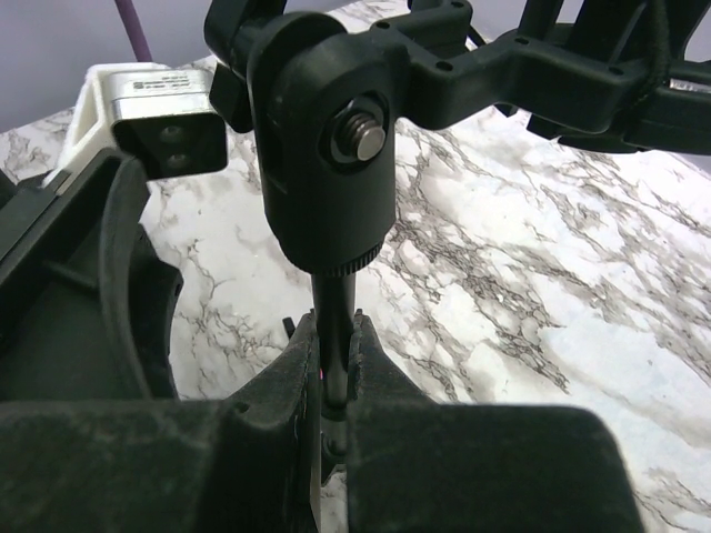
1. Let me know the depth of the spot at 140,267.
[1] 0.05 m
[2] 0.10 m
[3] 0.20 m
3
2. i need the depth for the spot at 330,161
[1] 0.28 m
[2] 0.16 m
[3] 0.09 m
3
3. What depth does the camera see the spot at 73,187 at?
[1] 0.26 m
[2] 0.13 m
2
4. Of the two, the spot at 441,227 and the spot at 227,359, which is closest to the camera?
[1] the spot at 441,227
[2] the spot at 227,359
2
5. Along the viewing direction, how far away is the spot at 643,215?
[1] 0.90 m
[2] 0.44 m
2
6. How far apart, point to point, are the spot at 227,359 and the spot at 248,260?
[1] 0.09 m
[2] 0.15 m
[3] 0.38 m
[4] 0.24 m
1
7. How far into the scene is the spot at 248,260, counting from the camera?
[1] 0.39 m
[2] 0.26 m
1
